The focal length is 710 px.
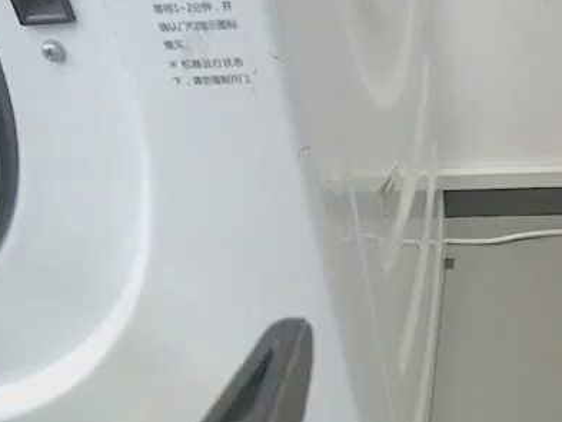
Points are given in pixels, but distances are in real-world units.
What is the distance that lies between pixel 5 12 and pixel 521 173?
2.205ft

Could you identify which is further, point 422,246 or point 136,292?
point 422,246

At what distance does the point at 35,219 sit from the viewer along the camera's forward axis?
14.86 inches

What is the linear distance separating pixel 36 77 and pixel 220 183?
89 mm

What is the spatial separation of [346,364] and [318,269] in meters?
0.065

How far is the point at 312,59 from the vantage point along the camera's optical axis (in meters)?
0.295

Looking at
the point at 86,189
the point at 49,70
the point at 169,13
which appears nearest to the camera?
the point at 169,13

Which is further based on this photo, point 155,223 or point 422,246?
point 422,246

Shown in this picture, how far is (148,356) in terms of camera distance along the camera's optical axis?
0.386 metres

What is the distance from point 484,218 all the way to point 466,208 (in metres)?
0.026

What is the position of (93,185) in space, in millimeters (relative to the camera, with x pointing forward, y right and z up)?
(353, -85, 11)

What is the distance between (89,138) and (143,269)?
6.3 centimetres

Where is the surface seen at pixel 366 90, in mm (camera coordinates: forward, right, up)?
(400, 49, 68)

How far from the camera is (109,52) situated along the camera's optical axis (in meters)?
0.309

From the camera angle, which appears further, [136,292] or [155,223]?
[136,292]

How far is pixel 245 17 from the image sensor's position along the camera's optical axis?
0.865 feet

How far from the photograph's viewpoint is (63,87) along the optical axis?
1.072 feet

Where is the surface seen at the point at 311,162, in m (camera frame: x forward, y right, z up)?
(0.295, 0.013, 0.020)

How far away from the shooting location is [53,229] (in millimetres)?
379

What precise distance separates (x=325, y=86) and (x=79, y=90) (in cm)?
10.3

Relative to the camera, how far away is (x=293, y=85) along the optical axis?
277mm

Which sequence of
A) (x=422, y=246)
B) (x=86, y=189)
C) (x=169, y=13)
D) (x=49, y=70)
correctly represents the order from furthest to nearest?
(x=422, y=246), (x=86, y=189), (x=49, y=70), (x=169, y=13)

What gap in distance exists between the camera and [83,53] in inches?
12.32
